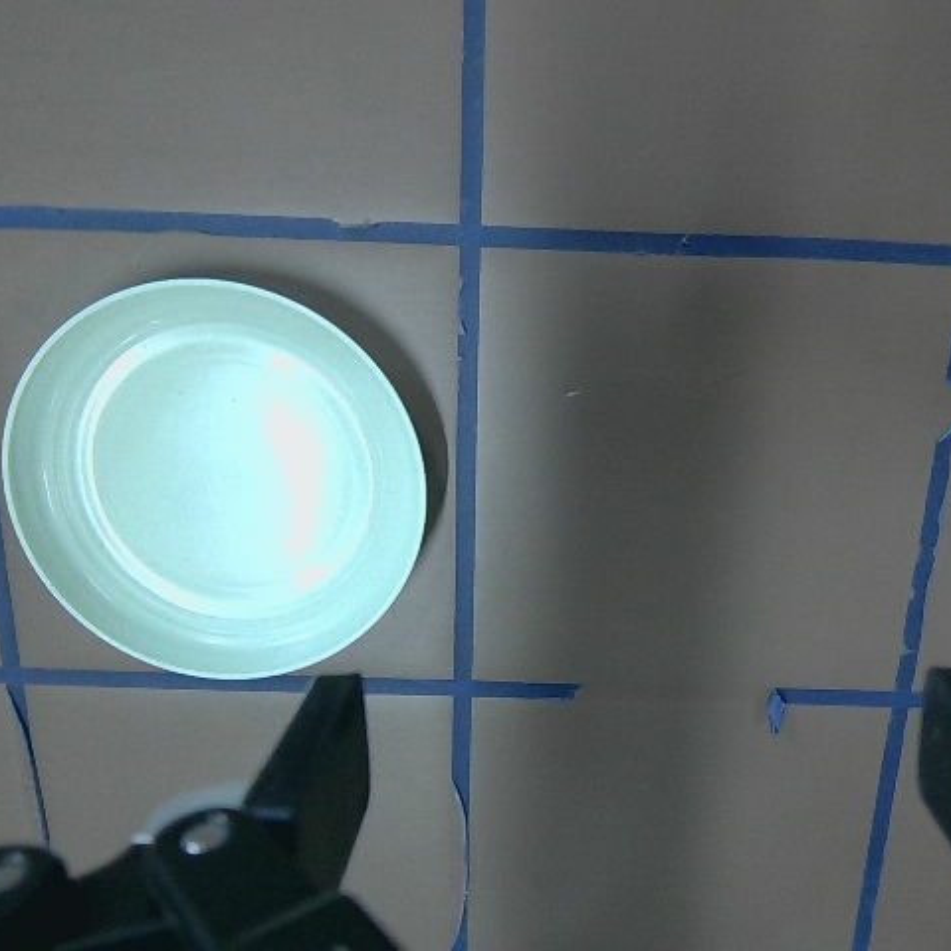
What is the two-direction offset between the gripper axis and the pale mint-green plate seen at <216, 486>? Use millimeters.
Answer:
194 millimeters to the left, 30 millimeters down
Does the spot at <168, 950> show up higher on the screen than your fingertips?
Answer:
no
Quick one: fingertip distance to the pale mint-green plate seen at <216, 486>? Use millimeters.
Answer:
353 millimeters
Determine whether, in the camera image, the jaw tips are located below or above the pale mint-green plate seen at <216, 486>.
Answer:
below
